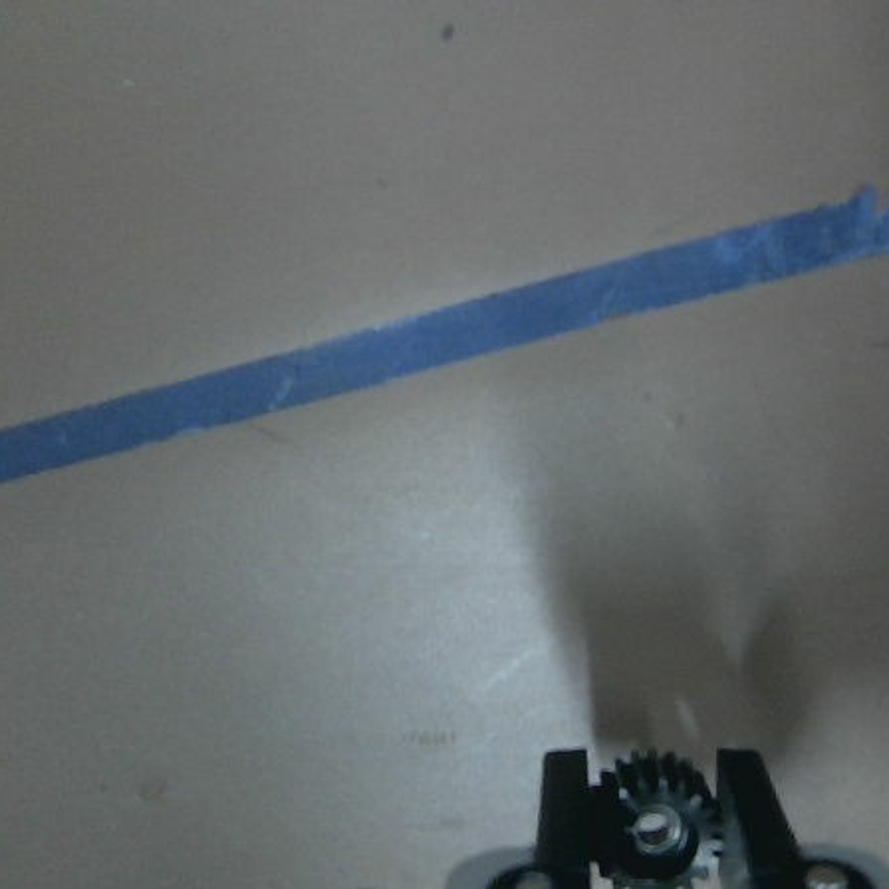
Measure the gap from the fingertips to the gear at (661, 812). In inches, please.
Around 0.5 in
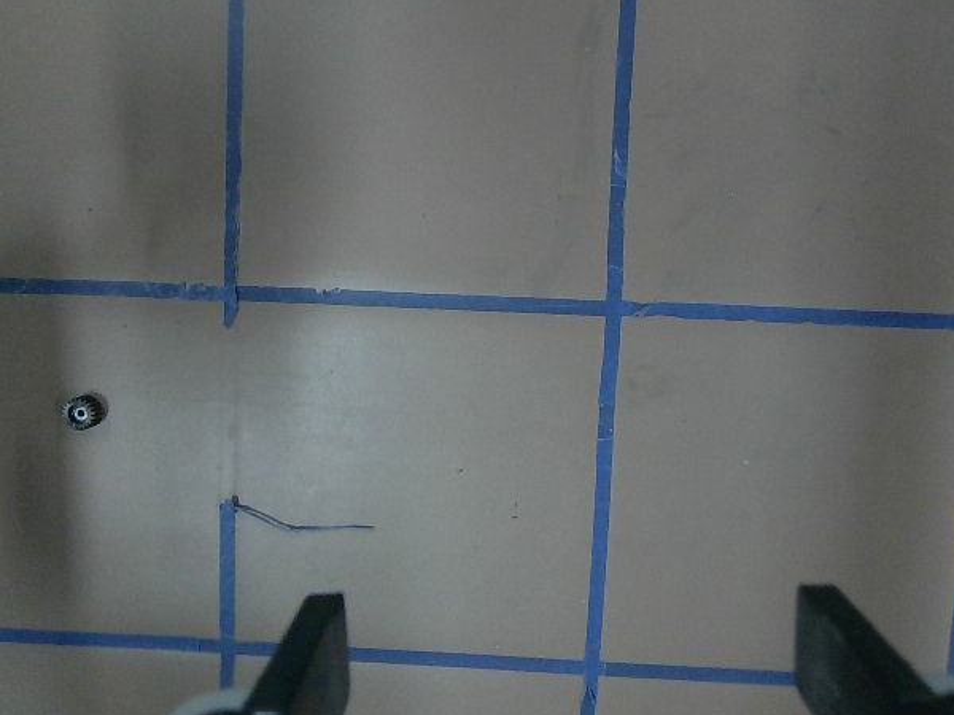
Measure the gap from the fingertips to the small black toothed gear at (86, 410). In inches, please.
Around 17.0 in
